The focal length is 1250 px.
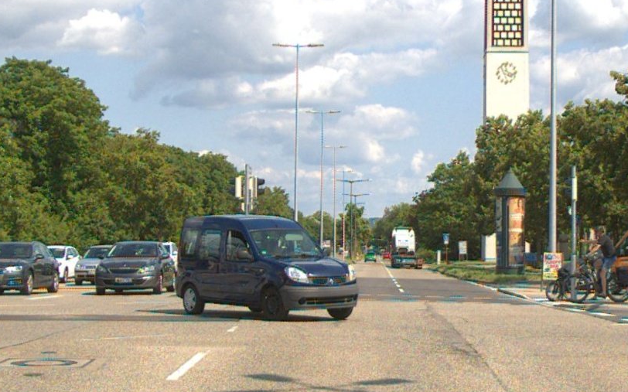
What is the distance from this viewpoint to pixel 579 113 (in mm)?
63912

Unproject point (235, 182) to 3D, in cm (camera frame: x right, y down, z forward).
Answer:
(-221, -37, 3539)

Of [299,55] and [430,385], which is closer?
[430,385]

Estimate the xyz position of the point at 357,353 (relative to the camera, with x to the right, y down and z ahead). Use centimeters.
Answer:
(53, 184, 1525)

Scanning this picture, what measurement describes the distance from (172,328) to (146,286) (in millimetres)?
15056

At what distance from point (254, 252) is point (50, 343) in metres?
5.94

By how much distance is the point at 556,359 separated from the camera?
578 inches

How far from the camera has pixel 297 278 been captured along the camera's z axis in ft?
70.1

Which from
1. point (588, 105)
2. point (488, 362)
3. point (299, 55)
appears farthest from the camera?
point (588, 105)

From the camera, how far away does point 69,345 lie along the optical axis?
53.3ft

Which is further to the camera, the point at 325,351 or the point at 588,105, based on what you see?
the point at 588,105

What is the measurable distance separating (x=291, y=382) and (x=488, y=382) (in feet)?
6.60

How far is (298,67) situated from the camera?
58188mm

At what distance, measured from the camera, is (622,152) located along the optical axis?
53.7 m

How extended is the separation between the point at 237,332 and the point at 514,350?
4.64 metres

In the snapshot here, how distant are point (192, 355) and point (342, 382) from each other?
2.95m

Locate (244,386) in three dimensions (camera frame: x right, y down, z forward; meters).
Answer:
(-0.67, 1.76, 12.05)

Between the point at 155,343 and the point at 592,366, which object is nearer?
the point at 592,366

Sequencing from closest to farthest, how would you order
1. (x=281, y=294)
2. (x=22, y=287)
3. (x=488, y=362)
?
1. (x=488, y=362)
2. (x=281, y=294)
3. (x=22, y=287)

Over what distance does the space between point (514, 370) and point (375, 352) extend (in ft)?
7.87

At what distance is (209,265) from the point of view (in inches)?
887

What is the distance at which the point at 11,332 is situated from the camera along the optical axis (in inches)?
732

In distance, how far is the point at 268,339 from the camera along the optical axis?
17156 millimetres
